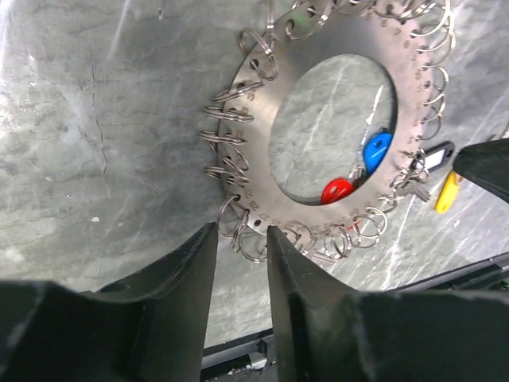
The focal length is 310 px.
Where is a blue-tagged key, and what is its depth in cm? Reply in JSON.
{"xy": [375, 149], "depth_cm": 19.5}
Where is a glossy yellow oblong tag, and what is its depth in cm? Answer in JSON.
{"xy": [451, 187], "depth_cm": 26.4}
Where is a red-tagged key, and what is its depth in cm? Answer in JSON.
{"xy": [339, 187], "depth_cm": 20.0}
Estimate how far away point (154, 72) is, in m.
0.121
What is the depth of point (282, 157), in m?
0.170
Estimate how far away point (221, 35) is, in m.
0.125
